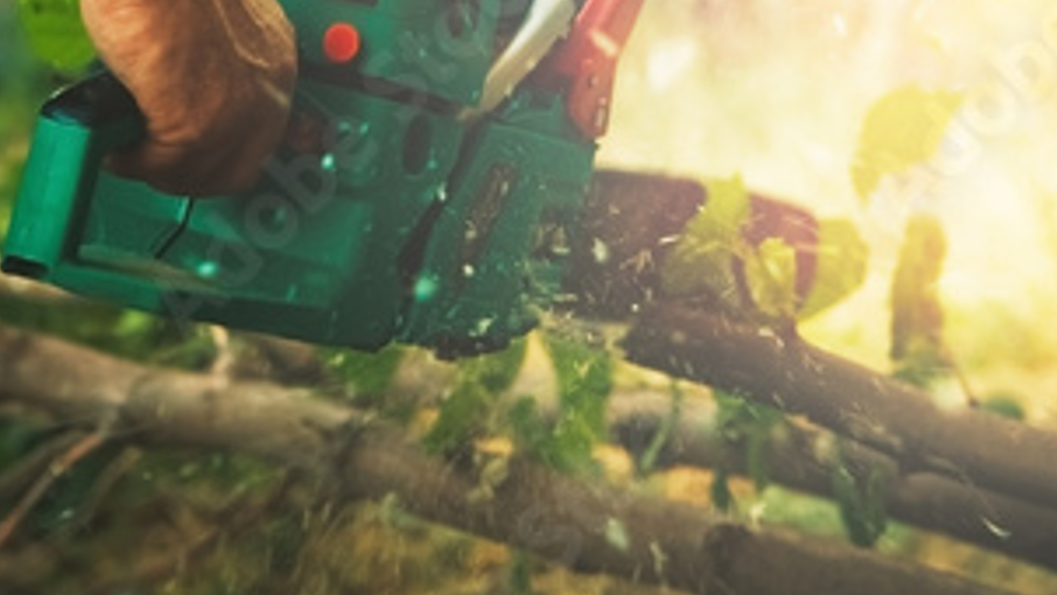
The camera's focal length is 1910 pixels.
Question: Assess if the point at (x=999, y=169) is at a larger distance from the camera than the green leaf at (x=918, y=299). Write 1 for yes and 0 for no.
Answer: 1

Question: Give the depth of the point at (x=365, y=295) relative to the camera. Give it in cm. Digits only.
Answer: 74.0

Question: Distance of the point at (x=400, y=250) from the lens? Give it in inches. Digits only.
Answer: 29.4

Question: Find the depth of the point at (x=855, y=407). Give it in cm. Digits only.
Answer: 86.1

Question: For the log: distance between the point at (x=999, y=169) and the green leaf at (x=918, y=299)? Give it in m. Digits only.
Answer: 0.250

